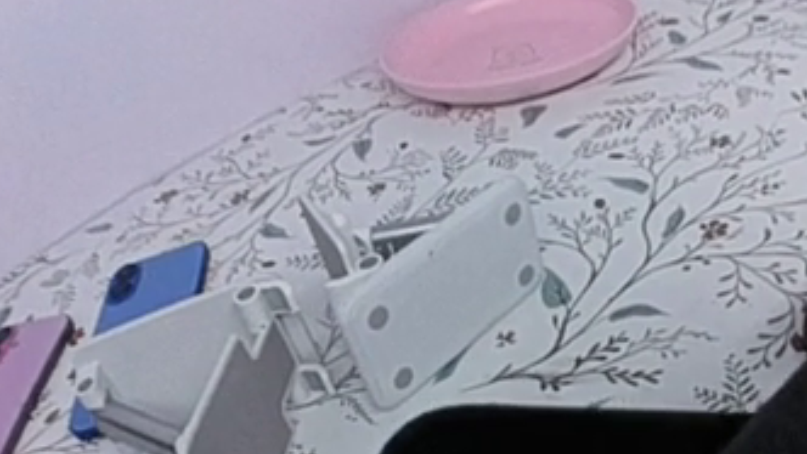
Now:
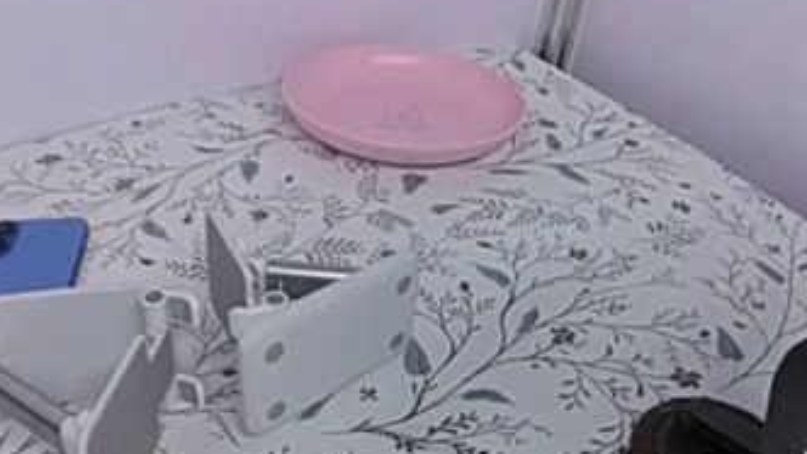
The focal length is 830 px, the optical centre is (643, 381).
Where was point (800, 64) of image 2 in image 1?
out of view
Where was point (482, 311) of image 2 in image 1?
[622, 224]
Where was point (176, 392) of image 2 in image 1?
[302, 384]
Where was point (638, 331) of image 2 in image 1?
[797, 206]
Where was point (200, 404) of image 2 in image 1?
[330, 390]
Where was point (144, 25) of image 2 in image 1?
[224, 43]
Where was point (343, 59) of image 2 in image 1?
[439, 16]
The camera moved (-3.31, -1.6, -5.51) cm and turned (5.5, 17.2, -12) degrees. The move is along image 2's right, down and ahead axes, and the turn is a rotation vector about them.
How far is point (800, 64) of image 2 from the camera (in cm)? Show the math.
Match in image 1: out of view, so can't triangulate
Estimated depth ≈ 68.8 cm
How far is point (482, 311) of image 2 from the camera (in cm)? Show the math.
Match in image 1: (622, 224)
Lens distortion: small
With the camera's turn undone = (622, 224) rotated by (-5.5, -17.2, 12) degrees = (394, 272)
Disparity in x = 394 - 482 = -88 px
Pixels from centre = 394 - 643 = -249 px
Depth = (focal length · move right - pixels from centre · move ahead) / disparity = (830 · (-3.31) - (-249) · (-5.51)) / (-88) = (-2747.3 - 1371.99) / (-88) = -4119.29 / (-88) = 46.8 cm
